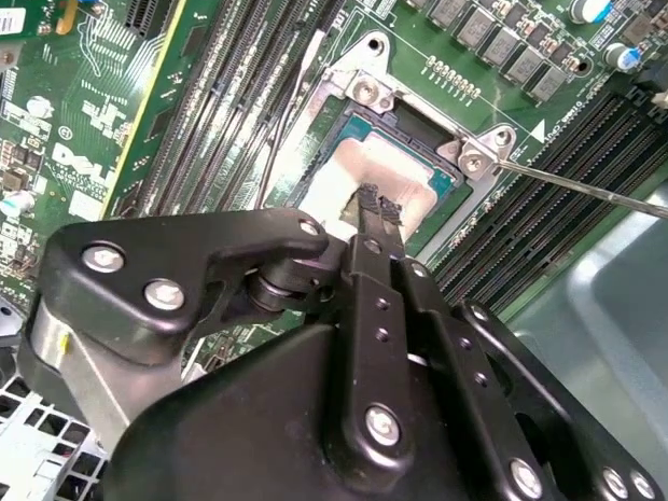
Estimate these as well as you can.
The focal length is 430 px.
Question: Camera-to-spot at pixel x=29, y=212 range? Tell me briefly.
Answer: Close to 18.1 centimeters.

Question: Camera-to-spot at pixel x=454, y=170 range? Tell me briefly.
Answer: Close to 15.8 centimeters.

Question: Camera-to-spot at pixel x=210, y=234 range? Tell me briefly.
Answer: Close to 9.0 centimeters.

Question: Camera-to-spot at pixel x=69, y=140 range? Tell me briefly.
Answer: Close to 16.3 centimeters.

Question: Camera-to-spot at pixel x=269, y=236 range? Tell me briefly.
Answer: Close to 10.0 centimeters.

